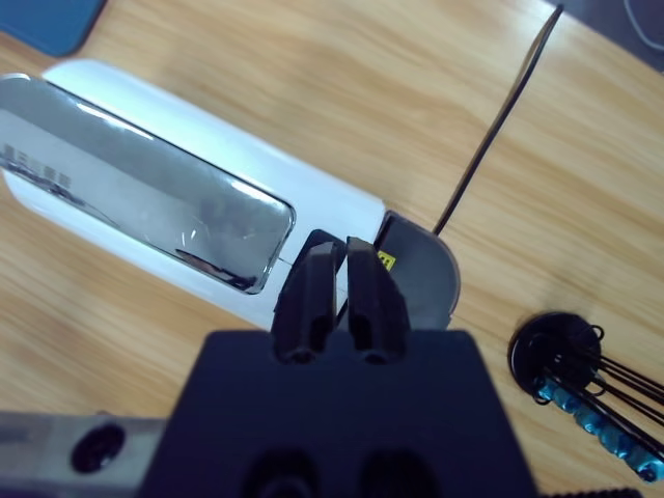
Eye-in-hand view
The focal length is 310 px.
Is point (489, 36) more distant from the camera than 200 mm?
A. Yes
B. No
A
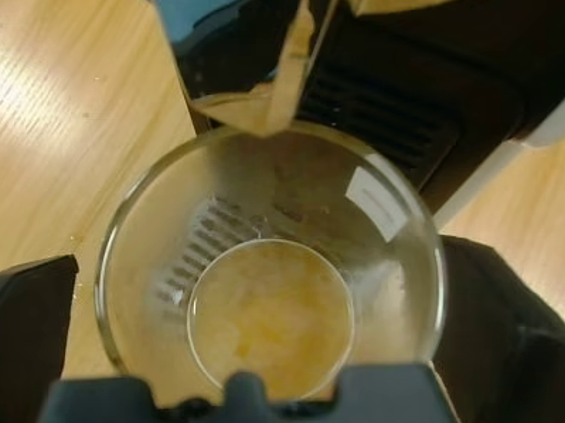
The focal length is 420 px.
Is point (459, 371) more distant from the camera than 180 mm?
A. Yes
B. No
B
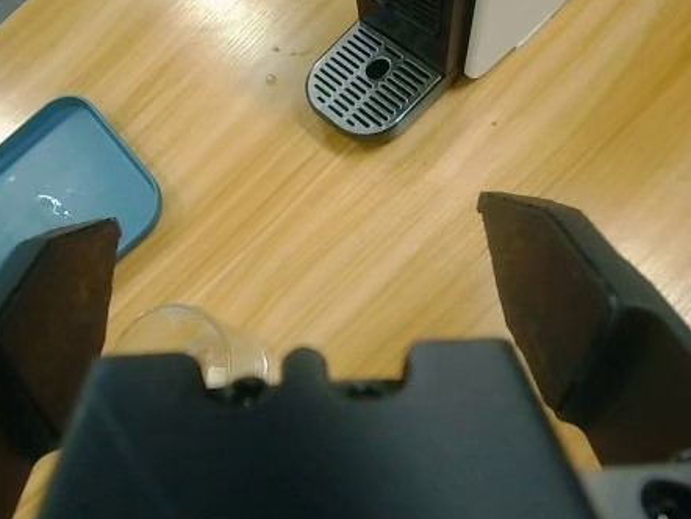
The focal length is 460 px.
Is point (641, 122) more distant from the camera than 100 mm?
A. No
B. Yes
B
